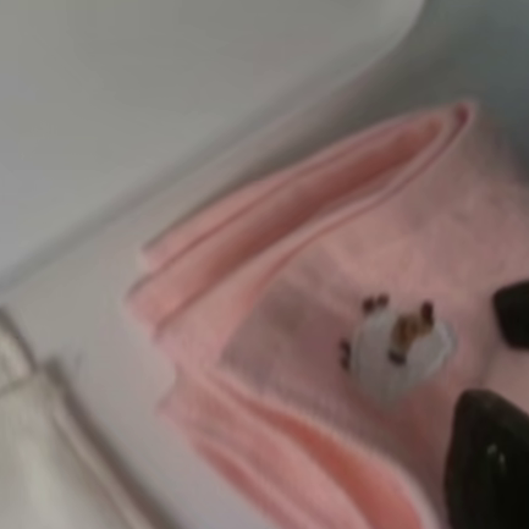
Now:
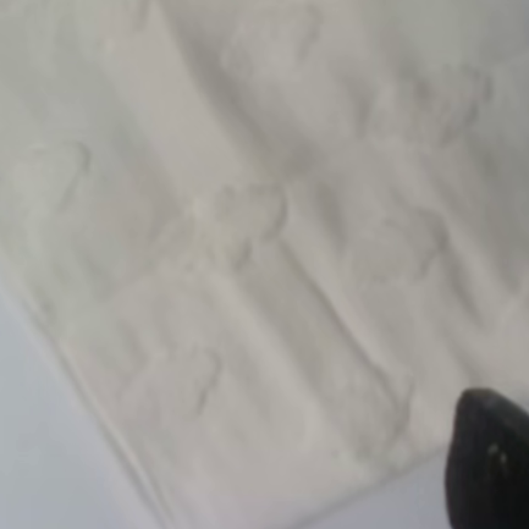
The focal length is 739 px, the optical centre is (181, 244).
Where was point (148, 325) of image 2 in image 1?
out of view
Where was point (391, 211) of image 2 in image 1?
out of view
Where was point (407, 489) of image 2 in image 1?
out of view
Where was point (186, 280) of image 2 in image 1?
out of view
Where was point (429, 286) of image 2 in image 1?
out of view
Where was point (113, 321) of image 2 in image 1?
out of view
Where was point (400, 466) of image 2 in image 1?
out of view
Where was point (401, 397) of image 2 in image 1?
out of view
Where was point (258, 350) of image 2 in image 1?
out of view
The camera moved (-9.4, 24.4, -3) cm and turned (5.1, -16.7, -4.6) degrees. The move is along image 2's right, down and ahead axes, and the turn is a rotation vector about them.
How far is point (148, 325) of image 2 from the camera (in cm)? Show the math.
In image 1: out of view, so can't triangulate
Estimated depth ~ 27.0 cm
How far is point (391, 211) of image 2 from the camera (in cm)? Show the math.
In image 1: out of view, so can't triangulate
Estimated depth ~ 26.7 cm
